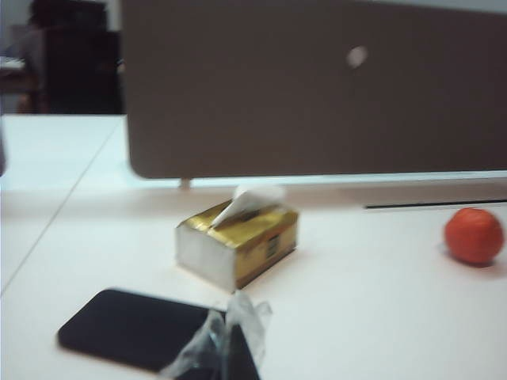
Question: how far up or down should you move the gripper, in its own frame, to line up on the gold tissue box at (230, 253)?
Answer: down 17.3 cm

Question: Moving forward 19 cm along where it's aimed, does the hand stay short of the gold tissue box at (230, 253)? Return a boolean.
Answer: true

